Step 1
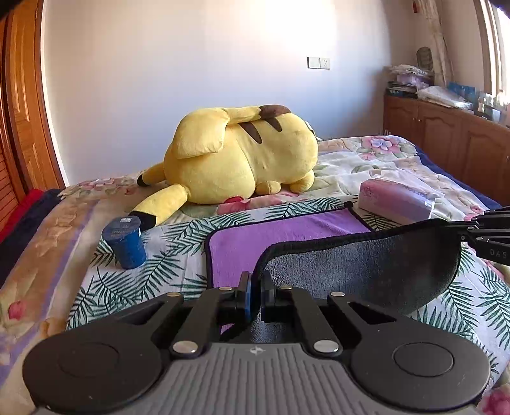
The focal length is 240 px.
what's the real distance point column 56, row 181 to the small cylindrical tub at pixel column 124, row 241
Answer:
154 centimeters
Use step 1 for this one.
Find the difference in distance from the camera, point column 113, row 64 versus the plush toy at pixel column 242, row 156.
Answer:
59 centimeters
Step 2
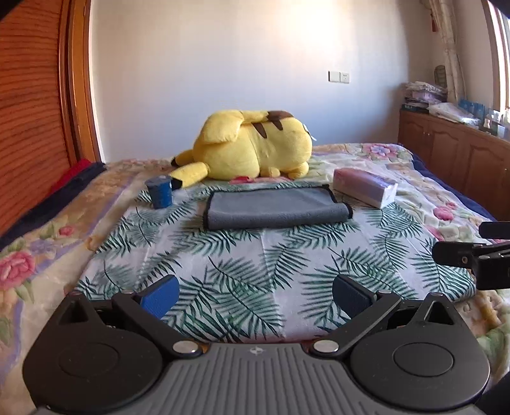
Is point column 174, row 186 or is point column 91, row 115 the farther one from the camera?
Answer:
point column 91, row 115
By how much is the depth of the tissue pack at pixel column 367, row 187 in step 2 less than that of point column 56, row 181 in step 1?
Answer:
72 centimeters
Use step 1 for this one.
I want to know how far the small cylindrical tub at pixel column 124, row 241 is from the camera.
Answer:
32 centimeters
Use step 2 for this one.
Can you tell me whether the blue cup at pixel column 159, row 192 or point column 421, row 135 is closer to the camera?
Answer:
the blue cup at pixel column 159, row 192
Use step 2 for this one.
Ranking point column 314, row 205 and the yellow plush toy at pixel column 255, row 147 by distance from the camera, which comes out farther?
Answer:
the yellow plush toy at pixel column 255, row 147
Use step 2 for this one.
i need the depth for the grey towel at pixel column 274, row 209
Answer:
50 centimeters
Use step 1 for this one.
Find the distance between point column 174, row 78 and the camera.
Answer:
130 centimeters
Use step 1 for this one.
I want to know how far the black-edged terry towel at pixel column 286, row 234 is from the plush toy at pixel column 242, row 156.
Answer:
23 centimeters
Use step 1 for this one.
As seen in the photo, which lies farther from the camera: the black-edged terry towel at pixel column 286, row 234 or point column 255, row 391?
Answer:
the black-edged terry towel at pixel column 286, row 234
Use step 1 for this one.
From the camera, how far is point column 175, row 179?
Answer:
51 centimeters
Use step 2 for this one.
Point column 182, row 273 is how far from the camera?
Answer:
34 centimeters
